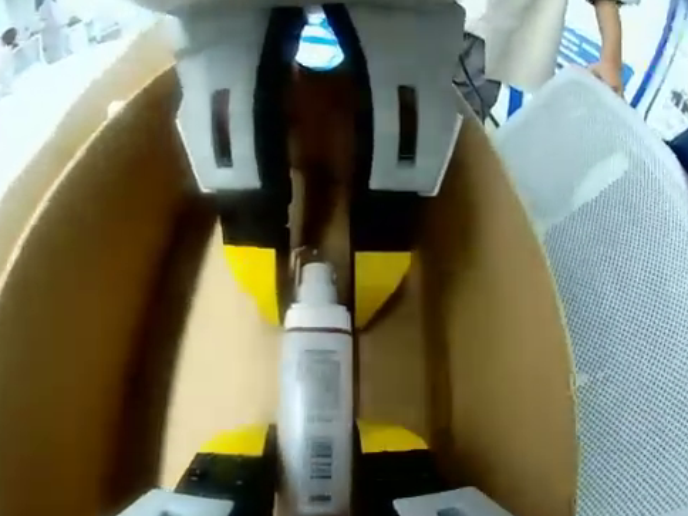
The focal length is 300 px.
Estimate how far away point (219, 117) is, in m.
0.078
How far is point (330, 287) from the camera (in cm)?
12.8
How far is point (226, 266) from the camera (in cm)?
15.7
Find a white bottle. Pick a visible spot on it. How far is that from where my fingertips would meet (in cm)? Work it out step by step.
Where the fingertips would meet: pixel (307, 405), depth ≈ 12.4 cm
White bottle: pixel (317, 357), depth ≈ 10.9 cm
Forward = object depth − fingertip depth = 10.9 − 12.4 = -1.5 cm
Right of the fingertips ≈ 0.4 cm
Down from the fingertips ≈ -2.6 cm
Straight-line distance = √(forward² + right² + down²) = √((-1.5)² + 0.4² + (-2.6)²) = 3.0 cm
